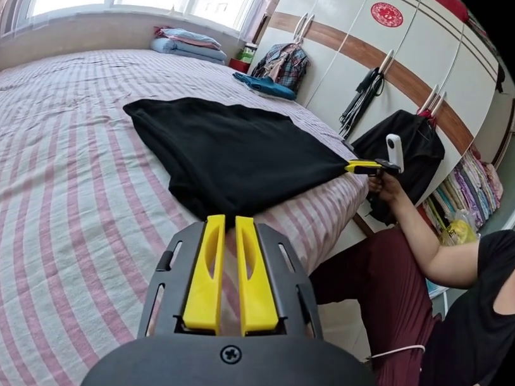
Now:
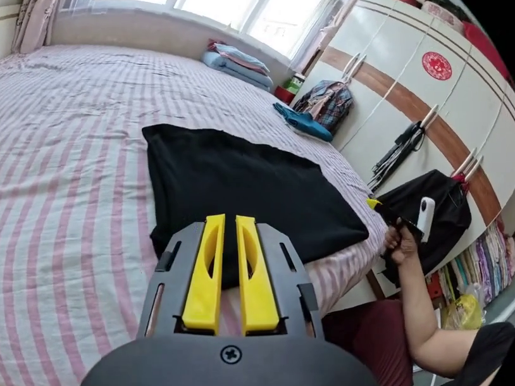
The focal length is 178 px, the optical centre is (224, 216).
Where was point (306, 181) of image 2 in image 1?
[282, 131]
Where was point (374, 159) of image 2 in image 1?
[339, 111]
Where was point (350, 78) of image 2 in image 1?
[301, 38]
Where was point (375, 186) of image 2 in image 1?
[346, 135]
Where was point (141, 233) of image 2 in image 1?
[157, 191]
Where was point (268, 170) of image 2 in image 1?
[249, 126]
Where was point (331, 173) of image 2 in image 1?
[303, 125]
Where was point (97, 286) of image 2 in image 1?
[129, 248]
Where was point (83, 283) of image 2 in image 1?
[113, 249]
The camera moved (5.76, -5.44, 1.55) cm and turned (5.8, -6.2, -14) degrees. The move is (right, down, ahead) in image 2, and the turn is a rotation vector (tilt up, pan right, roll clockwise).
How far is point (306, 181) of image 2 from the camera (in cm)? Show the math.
In image 1: (282, 131)
Lens distortion: too large to triangulate
Estimated depth ≈ 53.1 cm
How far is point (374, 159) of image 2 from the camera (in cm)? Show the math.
In image 1: (339, 111)
Lens distortion: too large to triangulate
Estimated depth ≈ 134.5 cm
